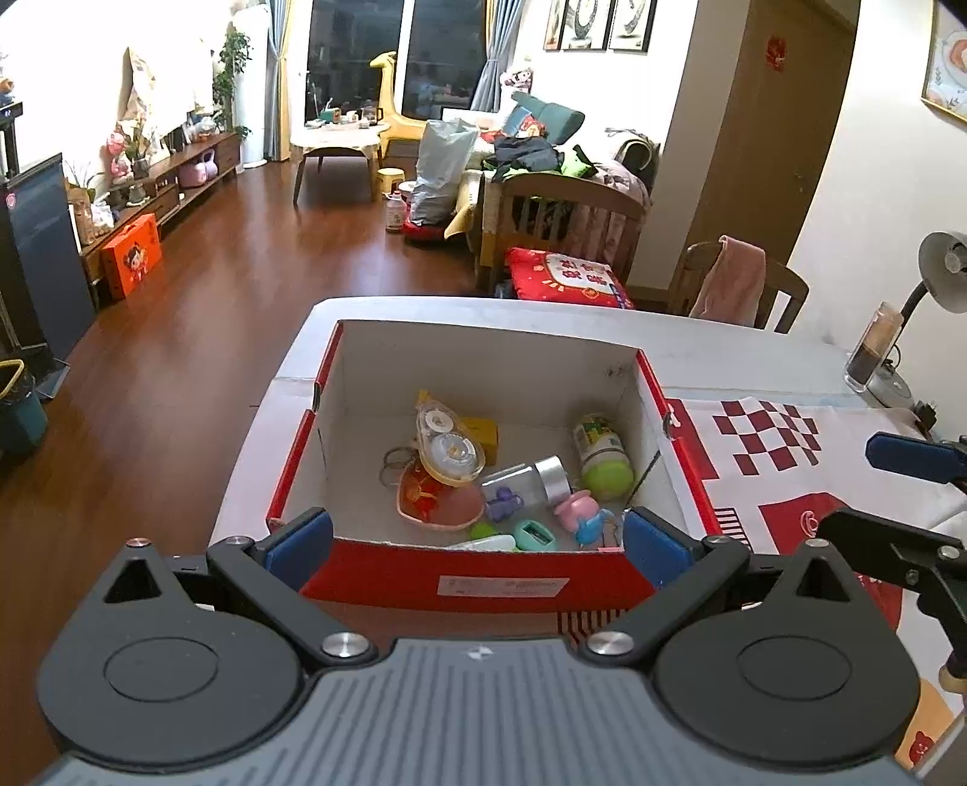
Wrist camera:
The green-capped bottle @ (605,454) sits 39.0 cm from the camera.
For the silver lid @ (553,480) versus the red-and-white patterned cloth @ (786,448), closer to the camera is the silver lid.
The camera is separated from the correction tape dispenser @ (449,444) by 35.6 cm.
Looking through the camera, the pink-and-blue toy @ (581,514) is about 35.9 cm away.
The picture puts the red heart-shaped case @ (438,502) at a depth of 35.4 cm.
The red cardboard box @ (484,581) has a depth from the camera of 26.4 cm.
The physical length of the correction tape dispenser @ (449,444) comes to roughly 7.4 cm.
